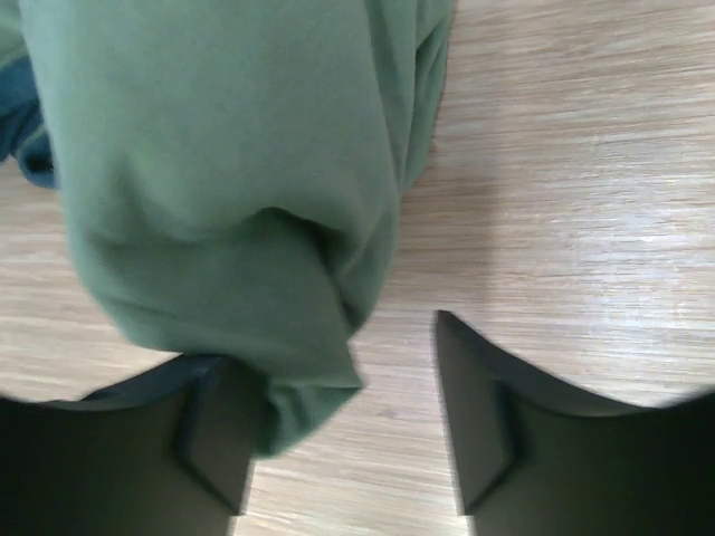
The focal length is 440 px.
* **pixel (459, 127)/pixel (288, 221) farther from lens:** pixel (459, 127)
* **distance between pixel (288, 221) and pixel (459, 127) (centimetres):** 8.6
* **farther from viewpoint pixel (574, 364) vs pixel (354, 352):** pixel (354, 352)
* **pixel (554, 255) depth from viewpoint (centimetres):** 17.0
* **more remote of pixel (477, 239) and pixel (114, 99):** pixel (477, 239)
